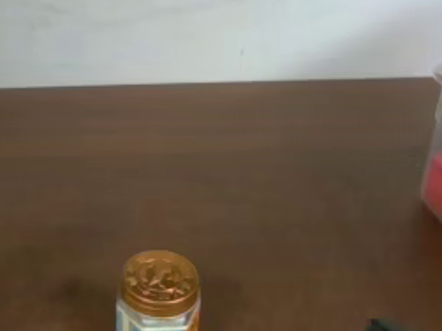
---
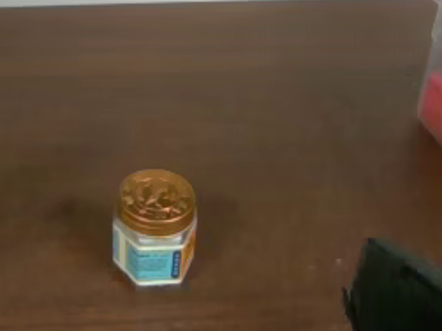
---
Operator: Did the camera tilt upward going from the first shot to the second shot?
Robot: no
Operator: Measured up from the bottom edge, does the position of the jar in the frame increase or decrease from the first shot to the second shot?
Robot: increase
